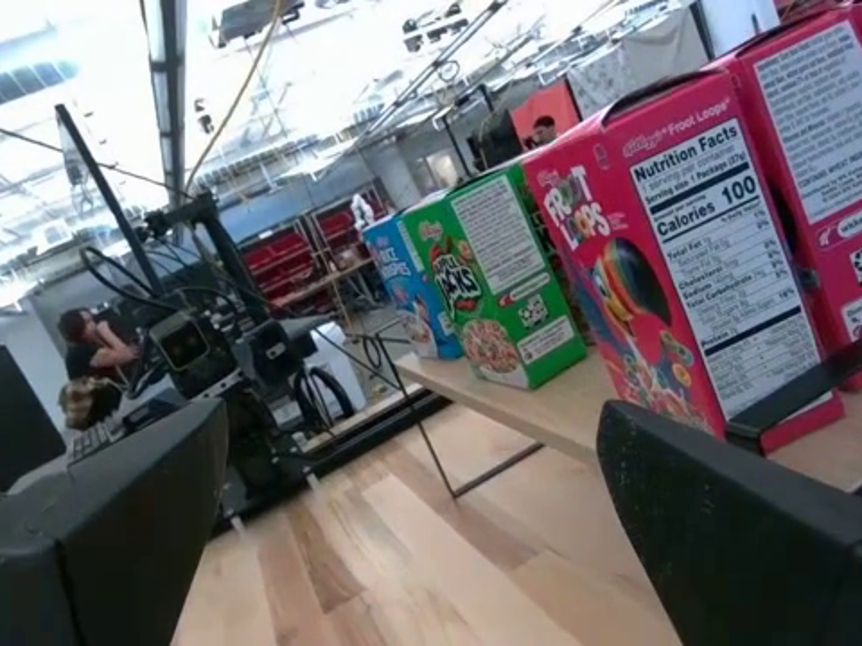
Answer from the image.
Question: Would the red box at 649,189 be narrow enough to fit between fingers spread 0.056 m apart?
[A] No
[B] Yes
Answer: A

Question: From the camera's view, to reach the red box at 649,189, which way must the green box at 469,226 travel horizontally?
[A] right
[B] left
Answer: A

Question: Destination is the green box at 469,226. Moving the red box at 649,189 there: closer to the camera or farther from the camera?
[A] farther
[B] closer
Answer: A

